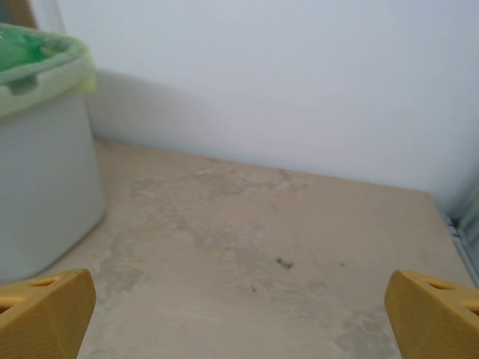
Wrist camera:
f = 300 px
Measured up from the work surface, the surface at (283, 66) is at 23.5 centimeters.
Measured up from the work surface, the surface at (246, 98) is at 15.8 centimeters.
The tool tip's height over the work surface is 33.6 centimeters.
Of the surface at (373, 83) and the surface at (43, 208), the surface at (373, 83) is higher.
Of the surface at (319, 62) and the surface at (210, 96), the surface at (210, 96) is lower.
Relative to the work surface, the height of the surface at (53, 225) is 8.7 centimeters.
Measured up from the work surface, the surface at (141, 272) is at 0.0 centimeters.
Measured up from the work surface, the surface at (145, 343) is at 0.0 centimeters.
